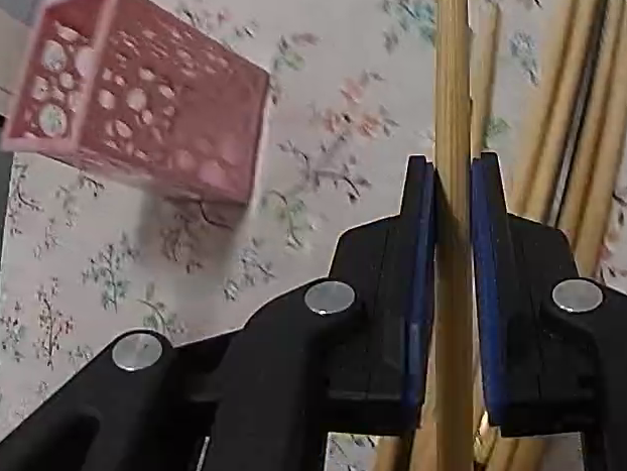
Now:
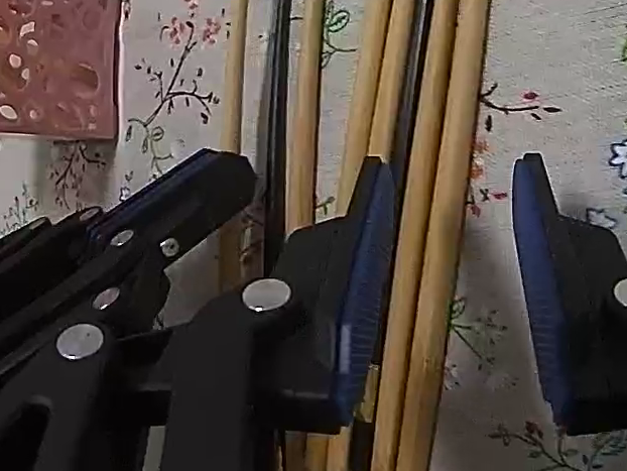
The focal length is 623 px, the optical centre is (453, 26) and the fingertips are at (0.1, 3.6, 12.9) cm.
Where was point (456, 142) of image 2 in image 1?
[592, 229]
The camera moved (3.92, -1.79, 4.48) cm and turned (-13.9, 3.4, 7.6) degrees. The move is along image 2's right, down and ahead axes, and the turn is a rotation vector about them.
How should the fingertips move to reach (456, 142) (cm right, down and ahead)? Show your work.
In image 1: (592, 229)
Lens distortion: too large to triangulate
Depth ≈ 16.0 cm
Right of the camera = (x − centre x) × depth / focal length = (456 − 453) × 16.0 / 623 = 0.1 cm
Down from the camera = (y − centre y) × depth / focal length = (142 − 26) × 16.0 / 623 = 3.0 cm
Offset = (right, down, depth) − fingertips = (0.1, 3.0, 16.0) − (0.1, 3.6, 12.9) = (0.0, -0.6, 3.1) cm
If I closed now, would that point be between the fingertips? no
